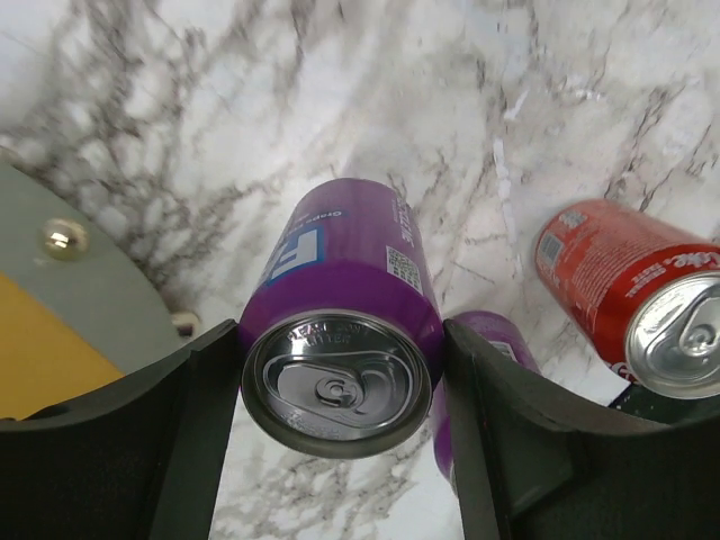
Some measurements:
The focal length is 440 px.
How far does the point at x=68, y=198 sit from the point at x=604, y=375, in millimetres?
approximately 383 mm
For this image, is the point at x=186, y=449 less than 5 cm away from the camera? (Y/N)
N
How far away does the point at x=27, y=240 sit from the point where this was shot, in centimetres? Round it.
approximately 23 cm
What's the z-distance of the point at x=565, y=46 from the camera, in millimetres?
approximately 236 mm
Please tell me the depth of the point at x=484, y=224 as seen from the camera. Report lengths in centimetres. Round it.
approximately 27 cm
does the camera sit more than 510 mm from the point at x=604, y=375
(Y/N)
N
